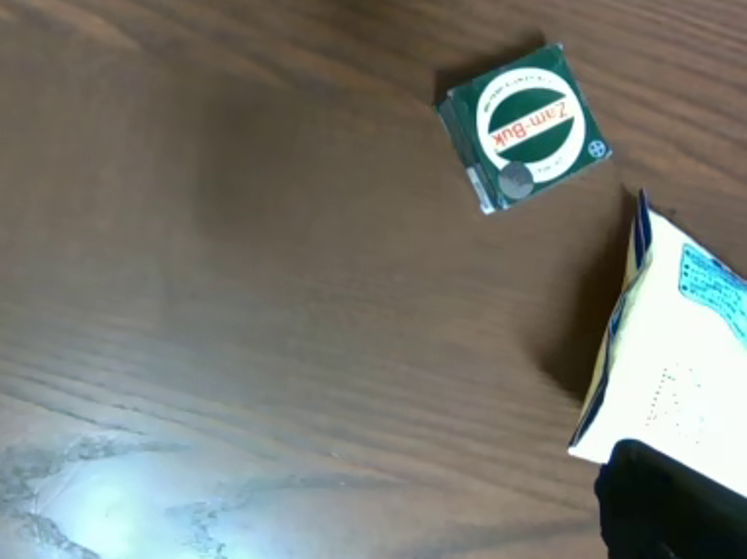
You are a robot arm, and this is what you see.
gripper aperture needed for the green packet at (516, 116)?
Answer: 6.5 centimeters
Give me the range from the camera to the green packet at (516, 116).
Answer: 30.6 centimeters
